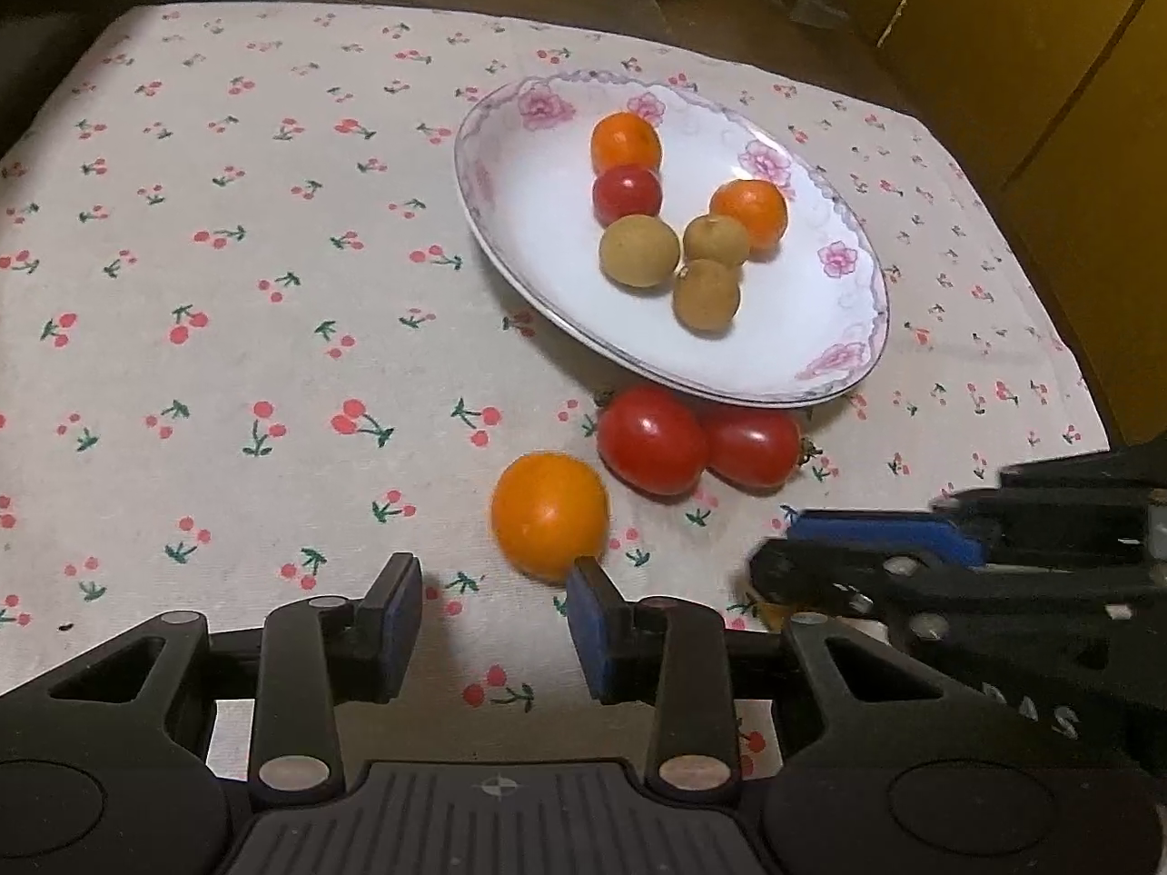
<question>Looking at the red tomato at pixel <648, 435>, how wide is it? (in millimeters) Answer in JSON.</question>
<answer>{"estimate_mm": 36}</answer>
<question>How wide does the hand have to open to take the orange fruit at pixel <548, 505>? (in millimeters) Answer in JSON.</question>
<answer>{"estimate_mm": 32}</answer>
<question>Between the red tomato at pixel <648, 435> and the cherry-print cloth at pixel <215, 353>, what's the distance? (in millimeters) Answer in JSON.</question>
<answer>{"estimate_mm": 138}</answer>
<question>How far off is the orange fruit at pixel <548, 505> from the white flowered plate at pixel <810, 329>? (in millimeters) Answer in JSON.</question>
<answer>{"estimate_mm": 155}</answer>
